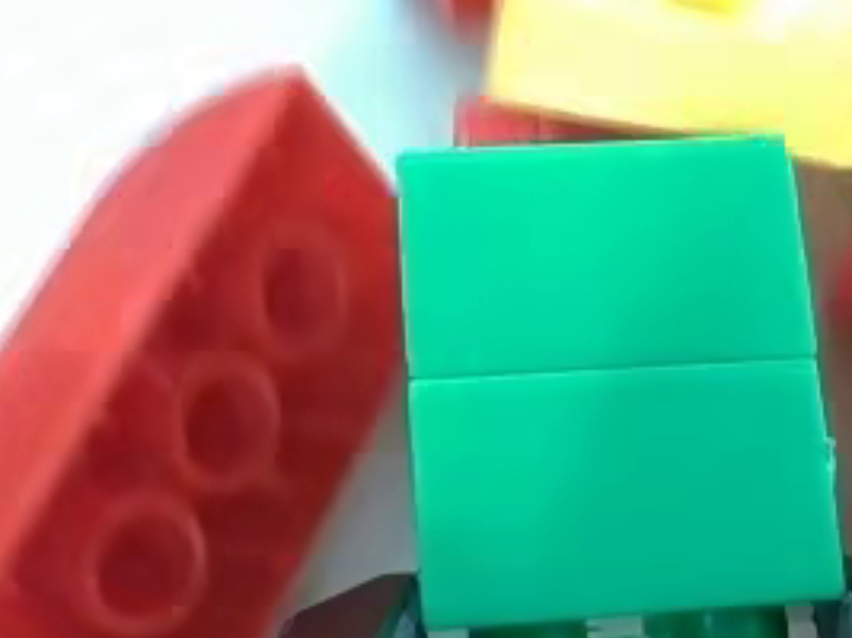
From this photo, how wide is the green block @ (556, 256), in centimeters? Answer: About 1.8 cm.
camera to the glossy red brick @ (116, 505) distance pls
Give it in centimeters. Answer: About 10.3 cm.
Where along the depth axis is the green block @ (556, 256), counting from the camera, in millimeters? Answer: About 95 mm.
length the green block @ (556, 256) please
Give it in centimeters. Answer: About 3.0 cm.
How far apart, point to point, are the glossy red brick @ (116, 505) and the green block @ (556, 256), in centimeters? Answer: About 4.1 cm.
